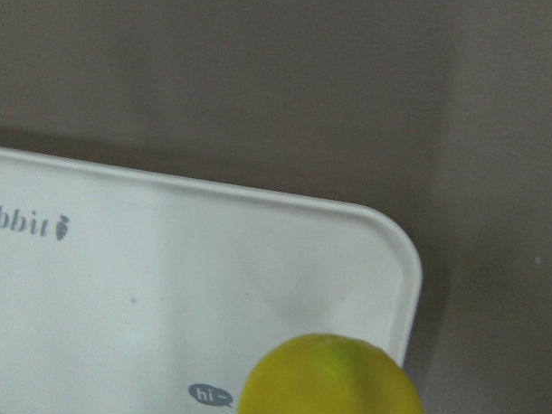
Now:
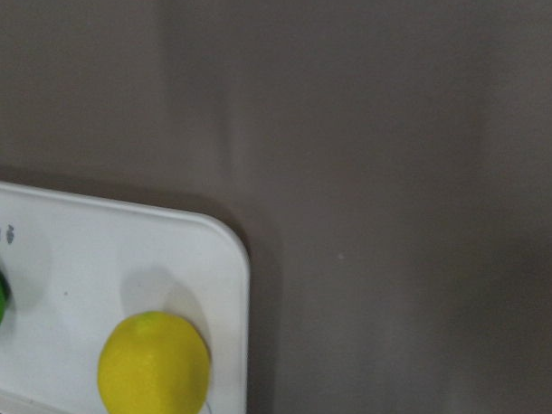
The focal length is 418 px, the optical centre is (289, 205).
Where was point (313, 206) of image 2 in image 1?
[511, 197]
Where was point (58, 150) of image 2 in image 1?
[148, 117]
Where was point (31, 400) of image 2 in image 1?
out of view
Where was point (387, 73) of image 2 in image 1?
out of view
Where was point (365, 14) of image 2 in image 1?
out of view
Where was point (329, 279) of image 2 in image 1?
[512, 289]
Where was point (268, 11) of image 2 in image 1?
out of view
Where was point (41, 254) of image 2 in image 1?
[104, 254]
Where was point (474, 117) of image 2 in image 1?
out of view
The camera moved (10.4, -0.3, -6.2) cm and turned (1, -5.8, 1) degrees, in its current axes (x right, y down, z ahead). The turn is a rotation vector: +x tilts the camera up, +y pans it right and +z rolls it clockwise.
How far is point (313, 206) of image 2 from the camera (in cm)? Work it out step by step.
Match in image 1: (511, 197)
Lens distortion: small
With the camera's turn undone = (511, 197) rotated by (-1, 5.8, -1) degrees = (568, 200)
Disparity in x = 568 - 313 = 255 px
Pixels from centre = 568 - 289 = 279 px
Depth = (focal length * move right - pixels from centre * move ahead) / disparity = (418 * 10.4 - 279 * (-6.2)) / 255 = (4347.2 - (-1729.8)) / 255 = 6077 / 255 = 23.8 cm
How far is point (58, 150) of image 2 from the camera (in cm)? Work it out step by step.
Match in image 1: (148, 117)
Lens distortion: small
With the camera's turn undone = (148, 117) rotated by (-1, 5.8, -1) degrees = (193, 129)
Disparity in x = 193 - 58 = 135 px
Pixels from centre = 193 - 289 = -96 px
Depth = (focal length * move right - pixels from centre * move ahead) / disparity = (418 * 10.4 - (-96) * (-6.2)) / 135 = (4347.2 - 595.2) / 135 = 3752 / 135 = 27.8 cm
